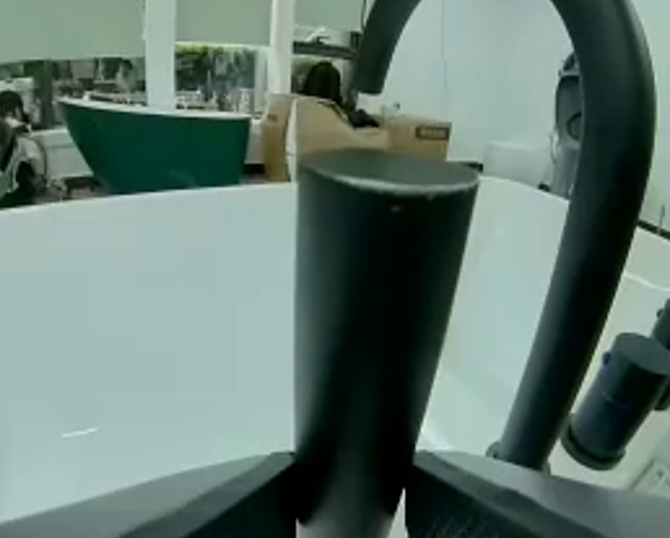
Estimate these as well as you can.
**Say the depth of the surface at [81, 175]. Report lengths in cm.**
245.5 centimeters

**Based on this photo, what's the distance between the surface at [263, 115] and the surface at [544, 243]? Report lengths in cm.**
245.0 centimeters

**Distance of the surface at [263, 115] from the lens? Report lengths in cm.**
282.7 centimeters

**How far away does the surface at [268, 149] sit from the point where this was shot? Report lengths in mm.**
2779 millimeters

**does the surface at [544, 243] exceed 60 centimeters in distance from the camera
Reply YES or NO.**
YES

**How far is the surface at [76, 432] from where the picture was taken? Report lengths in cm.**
70.0 centimeters

